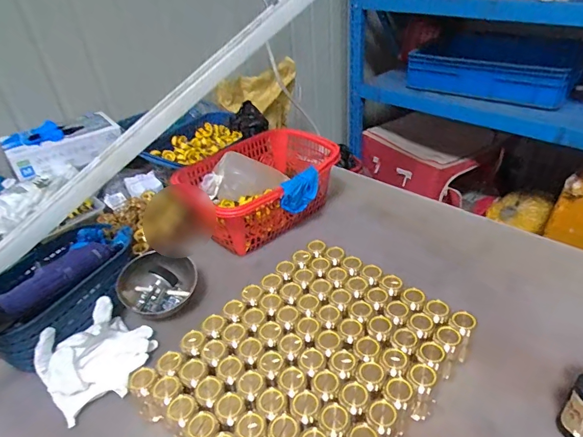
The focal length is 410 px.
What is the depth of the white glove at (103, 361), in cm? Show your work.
Endpoints: (46, 390), (152, 328)
Physical span ≈ 15.7 cm
Span in the image = √((152 - 46)² + (390 - 328)²) = 123 px
Distance from the camera = focal length × physical span / span in the image = 410 × 15.7 / 123 = 52.3 cm
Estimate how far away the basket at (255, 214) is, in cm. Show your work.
Endpoints: (170, 182), (339, 150)
Physical span ≈ 32.5 cm
Span in the image = √((339 - 170)² + (182 - 150)²) = 172 px
Distance from the camera = focal length × physical span / span in the image = 410 × 32.5 / 172 = 77.5 cm
